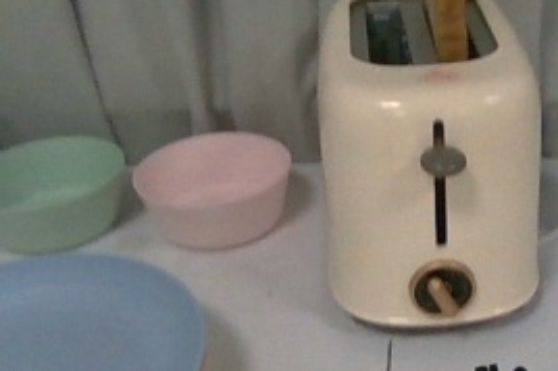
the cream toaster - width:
123 millimeters
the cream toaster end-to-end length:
186 millimeters
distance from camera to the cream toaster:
446 millimeters
